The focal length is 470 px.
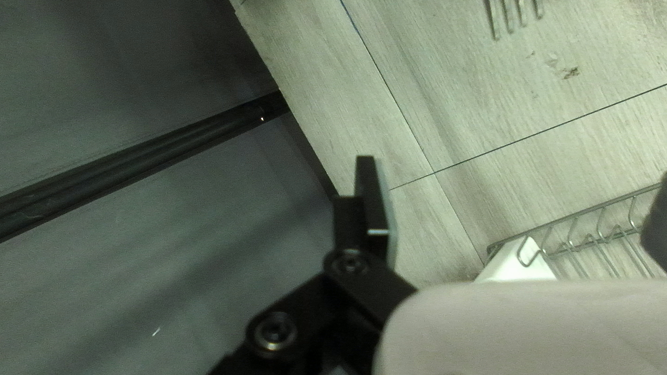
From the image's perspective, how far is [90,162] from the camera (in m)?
0.55

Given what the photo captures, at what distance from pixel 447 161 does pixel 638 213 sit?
186 millimetres

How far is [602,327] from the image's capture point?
0.07 m

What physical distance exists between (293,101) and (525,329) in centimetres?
59.5

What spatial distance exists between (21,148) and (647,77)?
1.991 feet

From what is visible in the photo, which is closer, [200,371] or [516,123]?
[516,123]

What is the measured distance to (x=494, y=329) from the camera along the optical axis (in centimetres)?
7.4

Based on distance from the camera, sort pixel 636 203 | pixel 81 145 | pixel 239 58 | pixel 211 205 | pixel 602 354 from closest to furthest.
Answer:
pixel 602 354 → pixel 636 203 → pixel 81 145 → pixel 211 205 → pixel 239 58

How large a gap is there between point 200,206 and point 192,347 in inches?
6.79

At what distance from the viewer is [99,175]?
1.802 ft

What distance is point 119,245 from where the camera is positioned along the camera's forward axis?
0.54m

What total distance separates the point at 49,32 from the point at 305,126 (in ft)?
1.08

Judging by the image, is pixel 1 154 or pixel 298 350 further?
pixel 1 154

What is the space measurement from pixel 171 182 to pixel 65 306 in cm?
18.7

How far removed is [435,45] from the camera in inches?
19.12

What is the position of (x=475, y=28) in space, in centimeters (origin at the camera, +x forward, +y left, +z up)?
(45.4, -13.6, 15.2)

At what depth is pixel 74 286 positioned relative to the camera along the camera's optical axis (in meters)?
0.49

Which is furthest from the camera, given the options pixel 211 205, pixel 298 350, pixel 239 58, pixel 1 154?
pixel 239 58

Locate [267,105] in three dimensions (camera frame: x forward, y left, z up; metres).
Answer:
(0.738, 0.103, 0.128)

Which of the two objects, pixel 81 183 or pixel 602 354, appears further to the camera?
pixel 81 183

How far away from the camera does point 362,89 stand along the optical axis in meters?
0.57

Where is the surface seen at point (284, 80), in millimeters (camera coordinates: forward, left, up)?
(640, 67, 146)

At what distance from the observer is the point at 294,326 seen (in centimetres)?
9.7
